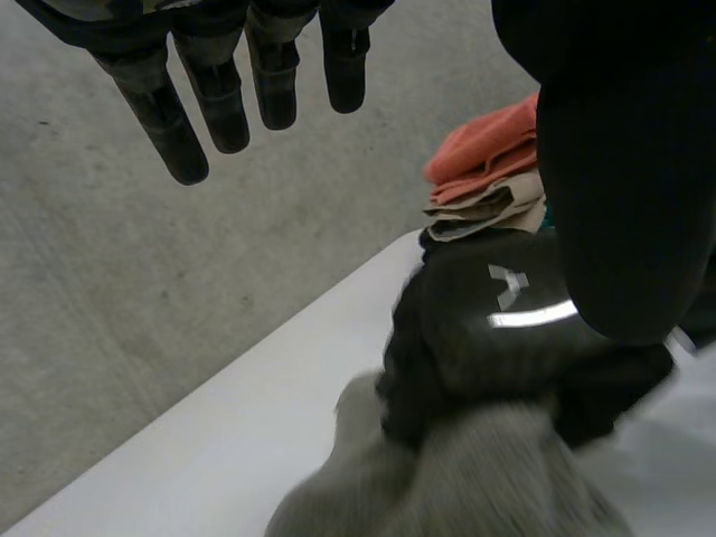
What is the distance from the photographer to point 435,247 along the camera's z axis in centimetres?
67.1

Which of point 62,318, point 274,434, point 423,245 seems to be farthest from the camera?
point 423,245

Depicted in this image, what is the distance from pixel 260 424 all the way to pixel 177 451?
4.57 inches

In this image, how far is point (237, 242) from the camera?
74.9cm

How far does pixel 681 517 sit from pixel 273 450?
1.100ft

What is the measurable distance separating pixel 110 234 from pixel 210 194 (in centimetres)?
16.8

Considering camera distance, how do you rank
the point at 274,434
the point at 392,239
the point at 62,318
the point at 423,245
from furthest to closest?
the point at 392,239 > the point at 423,245 > the point at 62,318 > the point at 274,434

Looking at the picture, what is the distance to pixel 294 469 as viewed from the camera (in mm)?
400

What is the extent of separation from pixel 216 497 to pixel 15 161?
481 millimetres

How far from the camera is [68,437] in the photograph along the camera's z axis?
0.57 meters

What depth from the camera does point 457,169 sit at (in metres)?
0.63

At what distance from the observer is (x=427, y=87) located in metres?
1.13

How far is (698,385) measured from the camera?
311 millimetres

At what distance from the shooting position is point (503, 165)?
1.887 ft

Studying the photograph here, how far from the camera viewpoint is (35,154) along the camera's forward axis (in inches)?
22.14

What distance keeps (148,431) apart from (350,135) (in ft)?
2.20

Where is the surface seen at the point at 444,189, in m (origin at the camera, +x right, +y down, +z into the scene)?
(0.126, -0.121, 0.645)

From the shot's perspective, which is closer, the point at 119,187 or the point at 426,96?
the point at 119,187

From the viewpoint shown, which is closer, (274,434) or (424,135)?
(274,434)

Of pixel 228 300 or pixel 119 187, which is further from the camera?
pixel 228 300

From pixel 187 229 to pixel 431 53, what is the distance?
2.699ft

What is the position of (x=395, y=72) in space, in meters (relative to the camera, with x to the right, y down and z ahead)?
(0.087, -0.479, 1.046)

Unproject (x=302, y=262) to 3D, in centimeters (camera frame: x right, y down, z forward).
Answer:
(-10.7, -1.9, 83.8)
